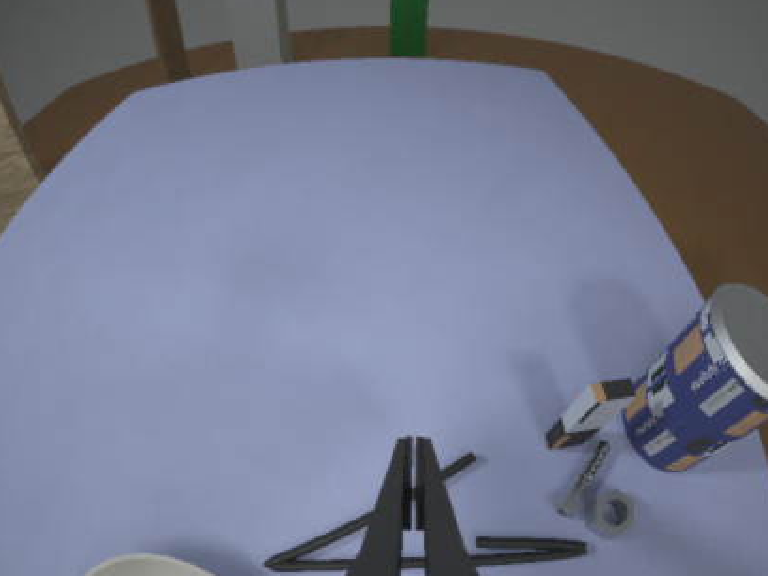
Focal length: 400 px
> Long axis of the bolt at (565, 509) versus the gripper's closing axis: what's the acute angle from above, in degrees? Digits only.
49
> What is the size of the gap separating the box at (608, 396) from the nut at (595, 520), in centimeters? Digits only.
3
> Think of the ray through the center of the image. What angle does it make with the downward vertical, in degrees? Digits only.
41
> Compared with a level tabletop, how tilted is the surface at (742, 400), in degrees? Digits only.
90
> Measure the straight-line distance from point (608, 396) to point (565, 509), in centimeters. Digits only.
7
